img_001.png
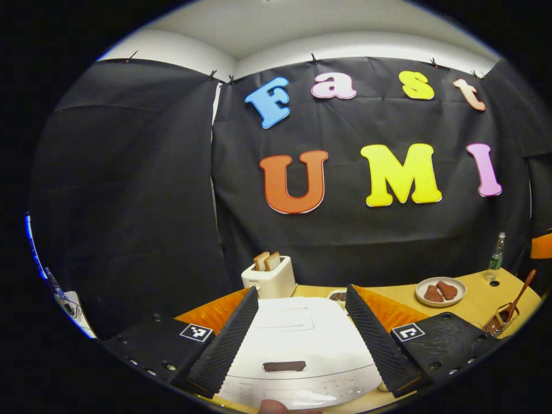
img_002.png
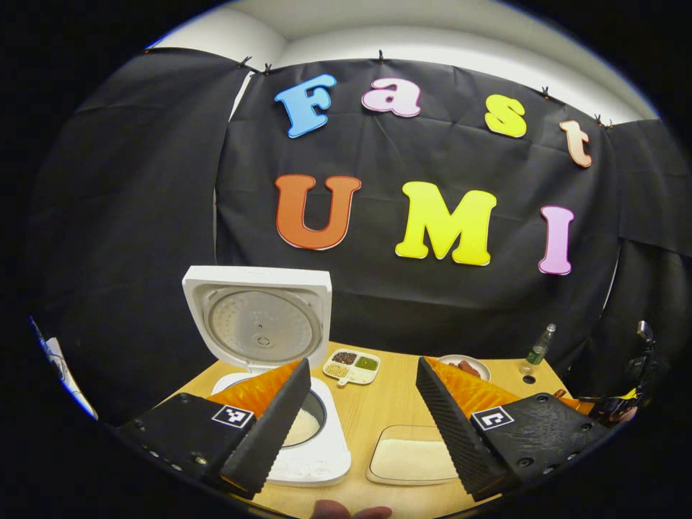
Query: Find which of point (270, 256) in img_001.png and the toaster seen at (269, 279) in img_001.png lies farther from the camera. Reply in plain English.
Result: Point (270, 256) in img_001.png lies farther out.
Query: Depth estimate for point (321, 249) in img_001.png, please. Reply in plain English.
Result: Roughly 0.703 metres.
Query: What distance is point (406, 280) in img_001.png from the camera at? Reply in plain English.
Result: It's roughly 0.568 metres from the lens.
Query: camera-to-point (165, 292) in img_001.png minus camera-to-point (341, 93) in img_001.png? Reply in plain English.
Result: -0.091 metres.
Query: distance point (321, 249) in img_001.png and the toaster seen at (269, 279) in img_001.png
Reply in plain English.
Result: That's roughly 0.302 metres.
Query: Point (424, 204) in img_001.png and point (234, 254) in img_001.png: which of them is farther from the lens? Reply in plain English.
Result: Point (234, 254) in img_001.png sits farther back.
